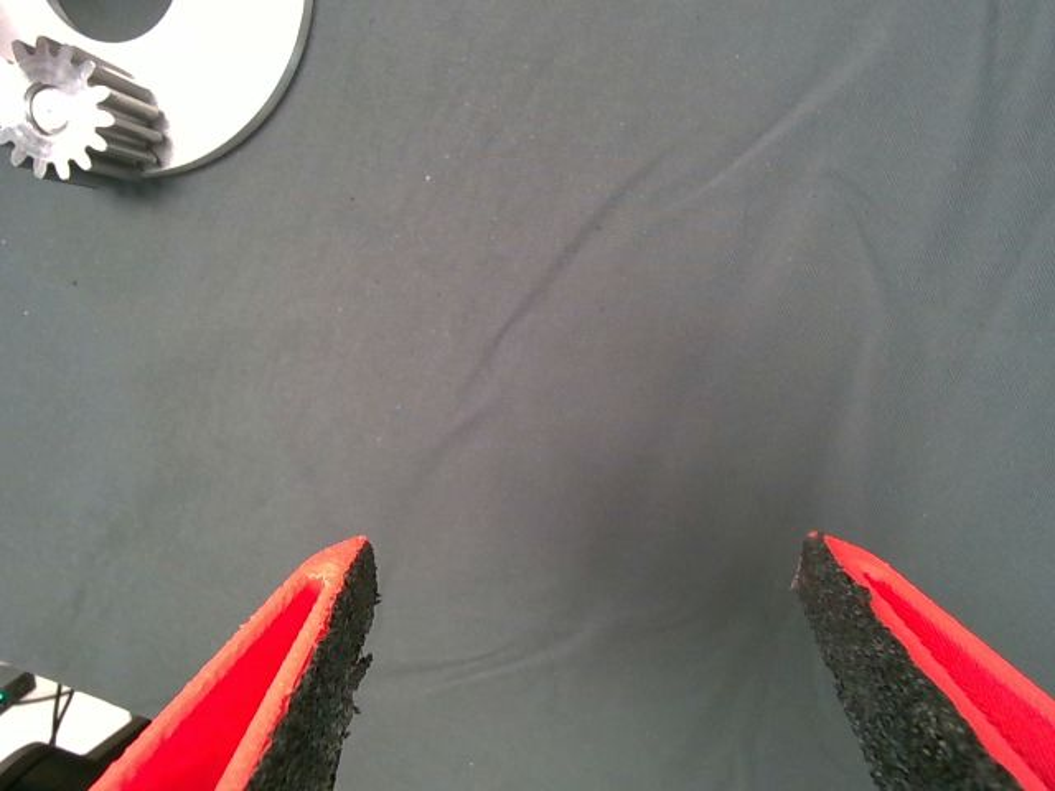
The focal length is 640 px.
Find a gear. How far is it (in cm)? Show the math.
Location: (71, 107)
Opposite edges: (82, 53), (82, 170)
Size in the image = 170 - 53 = 117 px
Physical size ~ 3.5 cm
Depth = focal length * physical size / size in the image = 640 * 3.5 / 117 = 19.1 cm
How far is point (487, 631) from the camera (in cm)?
25.9
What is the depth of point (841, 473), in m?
0.241
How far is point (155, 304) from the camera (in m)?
0.239
